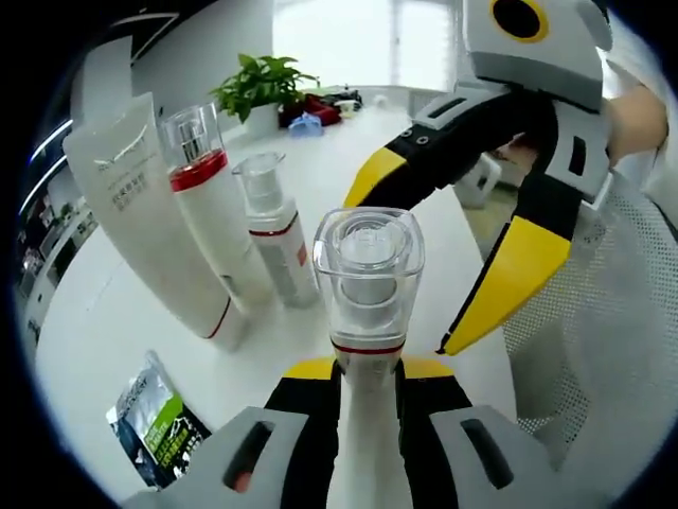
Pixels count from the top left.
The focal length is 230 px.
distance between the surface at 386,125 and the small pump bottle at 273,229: 79.1 cm
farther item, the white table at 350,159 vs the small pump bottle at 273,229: the white table
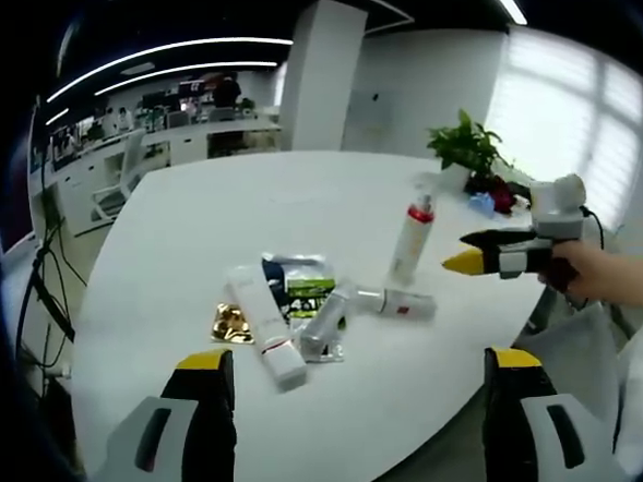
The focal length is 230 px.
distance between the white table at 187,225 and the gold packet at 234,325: 31.2 cm
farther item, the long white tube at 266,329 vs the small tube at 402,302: the small tube
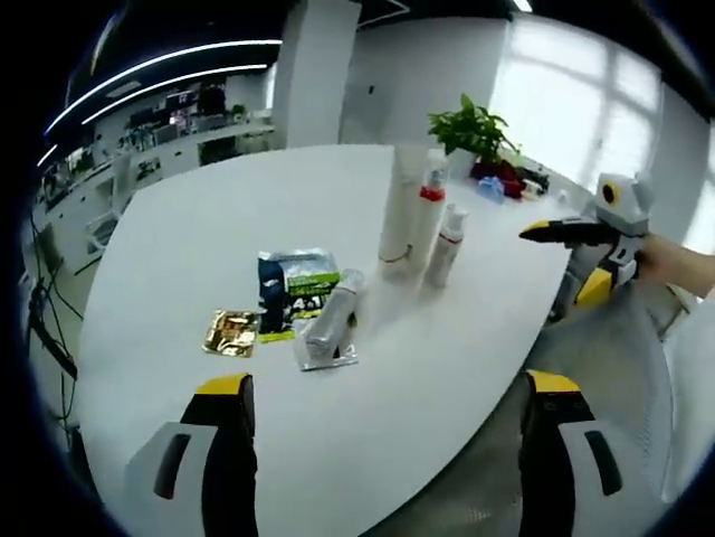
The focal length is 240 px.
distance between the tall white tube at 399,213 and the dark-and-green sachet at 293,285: 16.6 cm
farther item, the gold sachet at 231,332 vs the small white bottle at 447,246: the small white bottle
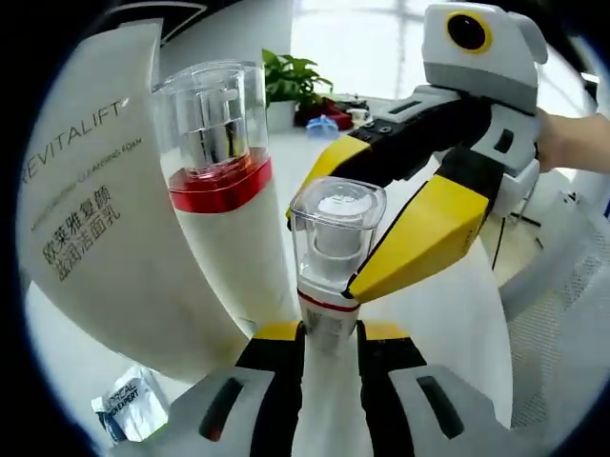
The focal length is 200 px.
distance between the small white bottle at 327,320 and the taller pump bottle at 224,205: 6.5 cm
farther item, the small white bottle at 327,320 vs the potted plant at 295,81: the potted plant
